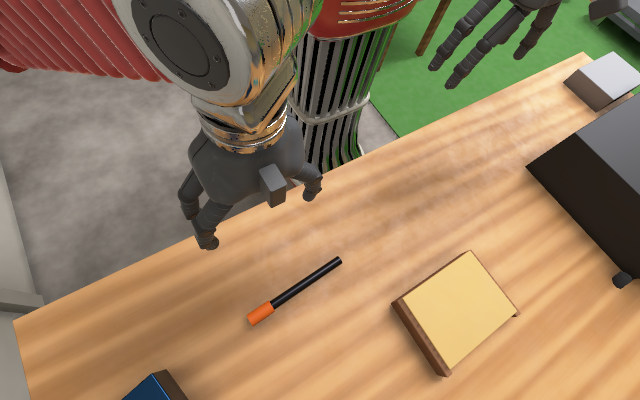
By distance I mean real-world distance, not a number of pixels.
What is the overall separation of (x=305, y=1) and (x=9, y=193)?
5.499 feet

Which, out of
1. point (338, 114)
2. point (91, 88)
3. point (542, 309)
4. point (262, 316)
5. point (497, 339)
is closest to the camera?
point (262, 316)

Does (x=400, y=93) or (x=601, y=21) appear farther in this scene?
(x=601, y=21)

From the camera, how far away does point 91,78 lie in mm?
1518

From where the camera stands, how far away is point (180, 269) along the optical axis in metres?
0.50

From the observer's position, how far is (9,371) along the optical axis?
83.5 cm

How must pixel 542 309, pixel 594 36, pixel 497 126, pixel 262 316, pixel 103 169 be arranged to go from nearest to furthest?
pixel 262 316, pixel 542 309, pixel 497 126, pixel 103 169, pixel 594 36

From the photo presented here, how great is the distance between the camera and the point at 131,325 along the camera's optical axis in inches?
17.91

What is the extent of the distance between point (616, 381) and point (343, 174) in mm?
604

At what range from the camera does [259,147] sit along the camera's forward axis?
0.20 m

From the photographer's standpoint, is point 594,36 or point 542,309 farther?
point 594,36

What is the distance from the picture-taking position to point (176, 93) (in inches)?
61.11

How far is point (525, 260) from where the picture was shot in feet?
1.95

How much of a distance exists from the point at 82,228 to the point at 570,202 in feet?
5.27

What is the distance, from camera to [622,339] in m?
0.55

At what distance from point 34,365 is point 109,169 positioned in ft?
3.67

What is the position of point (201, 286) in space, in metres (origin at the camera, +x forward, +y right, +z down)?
(0.492, -0.195, 0.142)

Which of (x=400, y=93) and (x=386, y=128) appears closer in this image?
(x=386, y=128)

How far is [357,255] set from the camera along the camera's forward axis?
55.1 centimetres

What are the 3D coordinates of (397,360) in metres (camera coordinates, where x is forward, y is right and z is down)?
(0.486, 0.126, 0.261)

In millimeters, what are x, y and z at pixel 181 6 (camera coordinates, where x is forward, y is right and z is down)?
(105, -49, -68)

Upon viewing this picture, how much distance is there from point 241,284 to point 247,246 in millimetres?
66

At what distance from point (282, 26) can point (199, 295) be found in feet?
1.52
